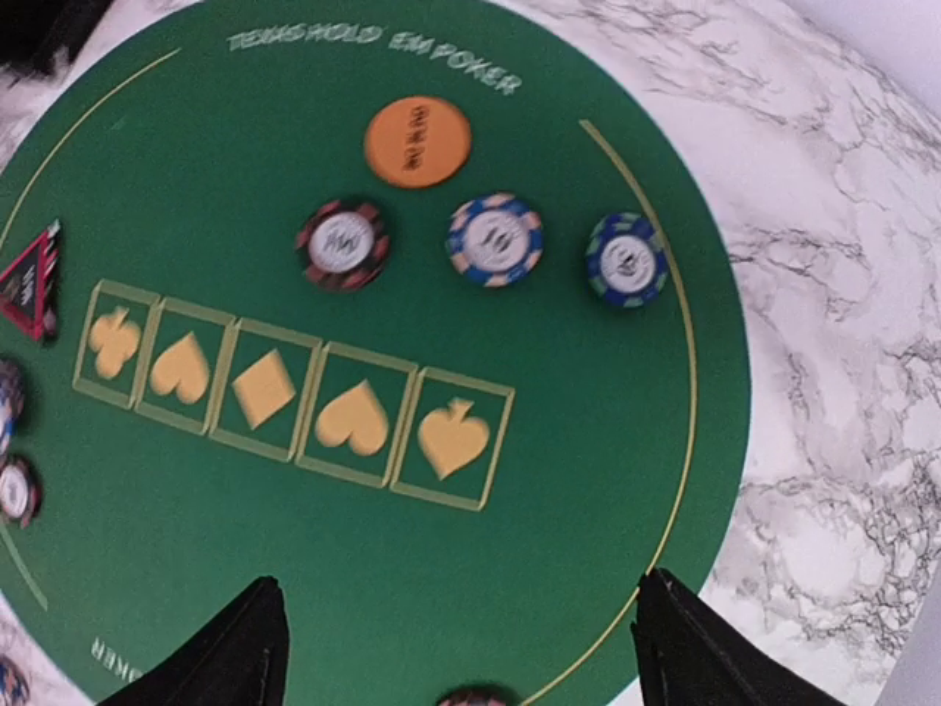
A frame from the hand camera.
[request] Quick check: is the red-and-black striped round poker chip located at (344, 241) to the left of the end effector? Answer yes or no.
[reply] Yes
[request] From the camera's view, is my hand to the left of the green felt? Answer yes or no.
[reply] No
